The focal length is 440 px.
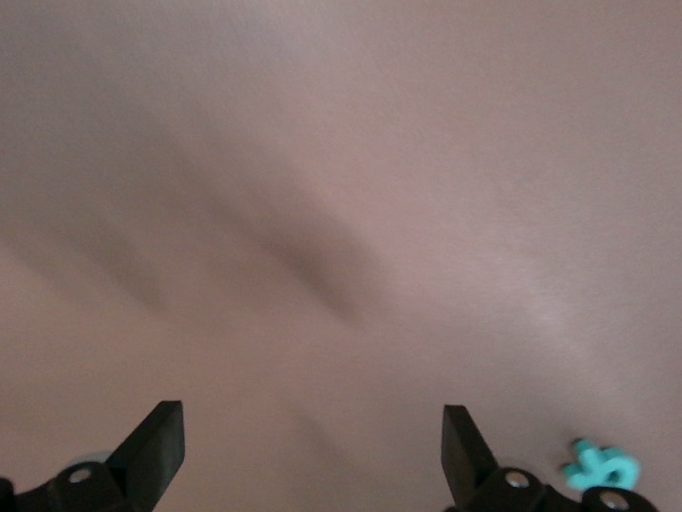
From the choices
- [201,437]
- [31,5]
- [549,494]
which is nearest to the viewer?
[549,494]

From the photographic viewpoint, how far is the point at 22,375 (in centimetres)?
23.6

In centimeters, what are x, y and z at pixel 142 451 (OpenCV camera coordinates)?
(-5.5, 5.4, 12.0)

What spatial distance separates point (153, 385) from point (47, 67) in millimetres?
164

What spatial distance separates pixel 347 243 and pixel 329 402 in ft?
0.288

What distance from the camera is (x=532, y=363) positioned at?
231mm

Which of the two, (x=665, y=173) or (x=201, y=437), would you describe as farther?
(x=201, y=437)

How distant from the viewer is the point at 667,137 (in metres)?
0.205

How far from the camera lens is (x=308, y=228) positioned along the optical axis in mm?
216

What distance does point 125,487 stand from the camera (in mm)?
112

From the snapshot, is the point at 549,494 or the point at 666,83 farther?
the point at 666,83

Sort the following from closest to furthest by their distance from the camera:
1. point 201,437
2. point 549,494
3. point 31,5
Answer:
point 549,494, point 31,5, point 201,437

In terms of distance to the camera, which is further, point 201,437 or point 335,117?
point 201,437

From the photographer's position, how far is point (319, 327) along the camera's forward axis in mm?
227

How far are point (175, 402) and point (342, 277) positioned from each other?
0.332 ft

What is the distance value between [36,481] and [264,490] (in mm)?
131

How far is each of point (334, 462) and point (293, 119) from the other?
0.185 meters

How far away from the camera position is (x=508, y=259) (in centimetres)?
21.9

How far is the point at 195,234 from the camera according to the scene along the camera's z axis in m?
0.218

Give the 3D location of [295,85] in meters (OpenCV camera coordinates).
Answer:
(-0.021, -0.078, 0.202)

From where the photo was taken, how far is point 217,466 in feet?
0.810

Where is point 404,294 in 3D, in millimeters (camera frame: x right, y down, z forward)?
(32, 20, 223)

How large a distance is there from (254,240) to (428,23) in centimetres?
12.8
